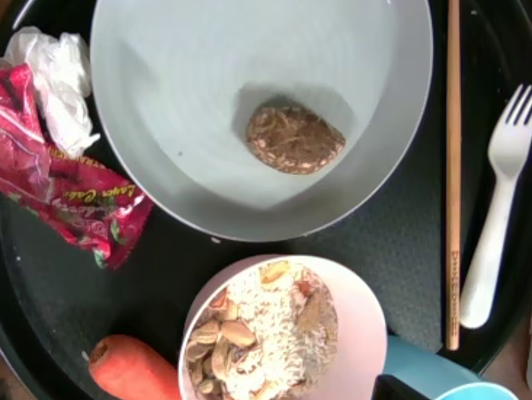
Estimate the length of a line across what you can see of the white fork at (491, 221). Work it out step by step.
Real size: about 16.0 cm
Endpoints: (464, 327), (527, 86)
Size in pixels = sqrt((527 - 464)^2 + (327 - 86)^2) = 249 px
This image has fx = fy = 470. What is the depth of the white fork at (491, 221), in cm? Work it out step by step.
Distance = focal length * real size / size in pixels = 470 * 16.0 / 249 = 30.2 cm
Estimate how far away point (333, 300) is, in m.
0.290
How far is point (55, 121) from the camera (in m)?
0.214
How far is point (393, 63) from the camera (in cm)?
27.0
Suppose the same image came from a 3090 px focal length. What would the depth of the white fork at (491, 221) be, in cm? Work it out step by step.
Distance = focal length * real size / size in pixels = 3090 * 16.0 / 249 = 198.6 cm
